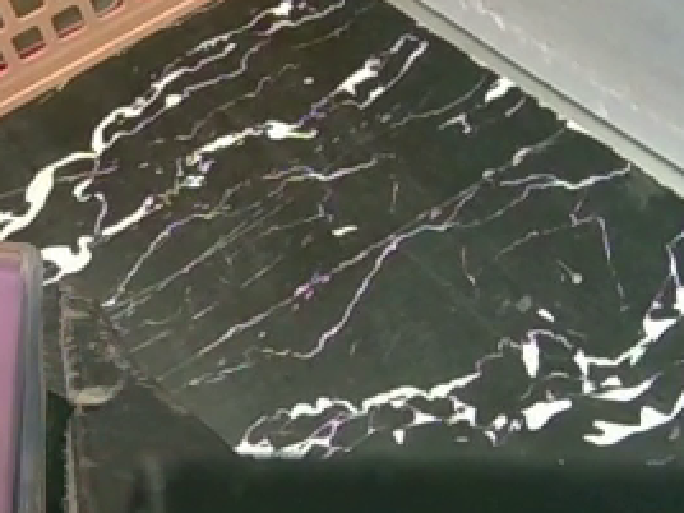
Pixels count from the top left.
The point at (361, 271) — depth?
About 404 mm.
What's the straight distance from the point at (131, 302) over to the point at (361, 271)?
About 85 mm.
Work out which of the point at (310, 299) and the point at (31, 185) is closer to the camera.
The point at (310, 299).
